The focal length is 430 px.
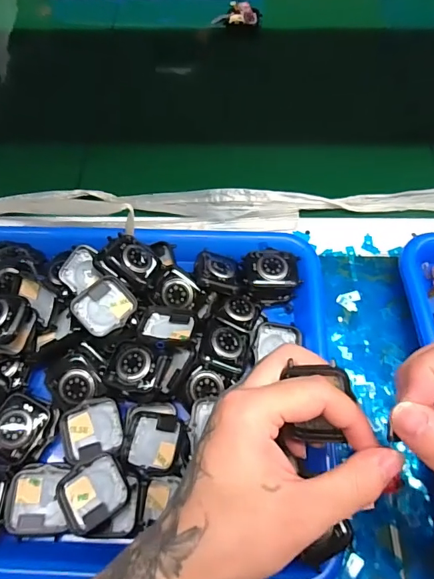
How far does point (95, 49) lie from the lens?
1198 millimetres

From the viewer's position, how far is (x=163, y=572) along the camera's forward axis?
0.208 metres

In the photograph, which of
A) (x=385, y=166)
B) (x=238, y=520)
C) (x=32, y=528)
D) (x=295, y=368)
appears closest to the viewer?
(x=238, y=520)

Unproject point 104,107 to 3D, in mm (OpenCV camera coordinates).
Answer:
(-349, -565, 1294)

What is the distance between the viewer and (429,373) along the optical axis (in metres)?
0.210

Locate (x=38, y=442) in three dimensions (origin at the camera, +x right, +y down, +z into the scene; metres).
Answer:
(-0.125, 0.106, 0.314)

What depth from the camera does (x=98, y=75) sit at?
1247 mm

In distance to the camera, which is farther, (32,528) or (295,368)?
(32,528)

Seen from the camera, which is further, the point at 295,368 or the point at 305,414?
the point at 295,368

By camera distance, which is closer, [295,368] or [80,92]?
[295,368]

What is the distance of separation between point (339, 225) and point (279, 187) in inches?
41.32

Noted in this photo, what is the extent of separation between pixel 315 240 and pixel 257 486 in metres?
0.247

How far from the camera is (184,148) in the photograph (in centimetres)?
142.9

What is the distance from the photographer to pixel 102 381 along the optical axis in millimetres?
320

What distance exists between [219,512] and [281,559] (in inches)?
1.34

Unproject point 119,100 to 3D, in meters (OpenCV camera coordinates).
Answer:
(-0.301, -0.584, 1.289)

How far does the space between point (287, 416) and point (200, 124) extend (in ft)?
4.220

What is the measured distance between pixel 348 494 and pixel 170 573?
8.8 cm

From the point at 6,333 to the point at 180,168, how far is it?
4.090 ft

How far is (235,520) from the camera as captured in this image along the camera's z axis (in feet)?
0.669

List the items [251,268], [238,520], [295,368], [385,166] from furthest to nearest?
[385,166] → [251,268] → [295,368] → [238,520]

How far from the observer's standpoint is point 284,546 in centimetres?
20.5

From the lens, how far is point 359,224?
0.405m
